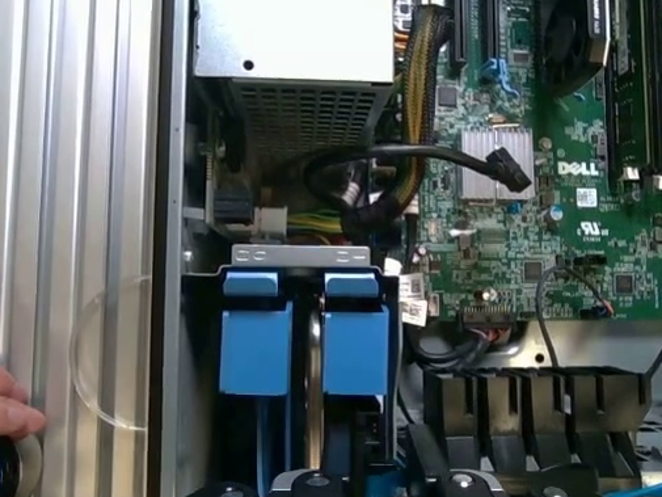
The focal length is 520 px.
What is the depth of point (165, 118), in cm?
15.4
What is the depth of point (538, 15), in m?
0.327
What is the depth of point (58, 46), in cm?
32.8
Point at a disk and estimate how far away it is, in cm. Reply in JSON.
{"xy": [354, 329], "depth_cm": 16.6}
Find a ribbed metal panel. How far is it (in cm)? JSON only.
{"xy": [38, 188], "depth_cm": 32.1}
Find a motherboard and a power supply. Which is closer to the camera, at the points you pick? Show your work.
Motherboard: pixel (576, 188), depth: about 32.0 cm
Power supply: pixel (296, 5), depth: about 16.3 cm
Comparison: 16.3 < 32.0
Closer to the camera: power supply
